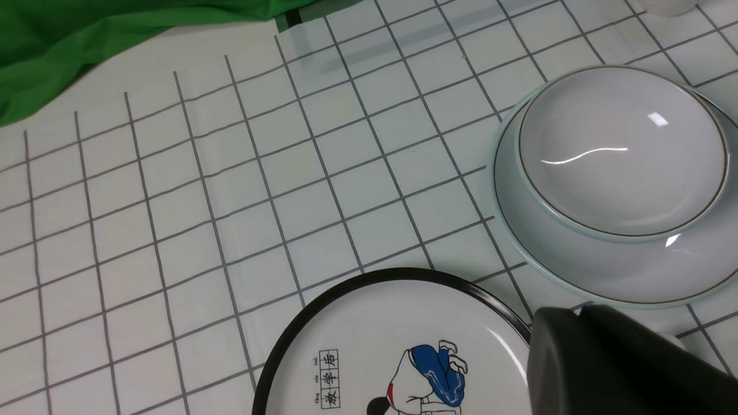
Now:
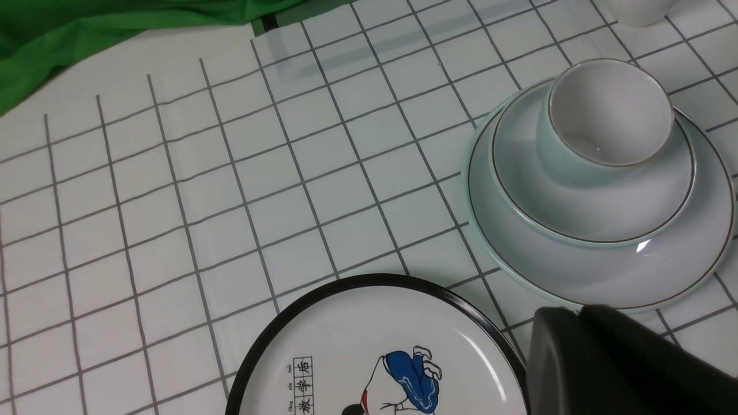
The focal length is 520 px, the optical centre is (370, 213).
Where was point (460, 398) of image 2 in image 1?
[486, 392]
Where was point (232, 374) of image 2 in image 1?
[259, 367]
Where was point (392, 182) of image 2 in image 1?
[417, 176]
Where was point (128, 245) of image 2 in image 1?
[157, 240]
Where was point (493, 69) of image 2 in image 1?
[519, 61]
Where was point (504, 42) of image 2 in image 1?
[529, 34]
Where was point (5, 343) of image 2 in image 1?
[40, 334]
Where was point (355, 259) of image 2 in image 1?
[380, 253]
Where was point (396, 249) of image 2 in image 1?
[421, 243]
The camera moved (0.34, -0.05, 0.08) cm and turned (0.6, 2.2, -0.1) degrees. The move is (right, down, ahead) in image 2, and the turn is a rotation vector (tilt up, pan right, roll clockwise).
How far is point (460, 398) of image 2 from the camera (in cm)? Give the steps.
Same point in image 1: (486, 392)
Lens distortion: small
With the camera's turn undone = (486, 392) rotated by (-0.6, -2.2, 0.1) degrees = (465, 397)
Shift in x = 465 - 460 = 5 px, too small to triangulate
Depth: about 32.9 cm
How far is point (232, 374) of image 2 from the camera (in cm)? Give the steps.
Same point in image 1: (259, 367)
Lens distortion: small
With the camera's turn undone = (259, 367) rotated by (-0.6, -2.2, 0.1) degrees = (237, 374)
Shift in x = 237 - 232 = 5 px, too small to triangulate
Depth: about 35.2 cm
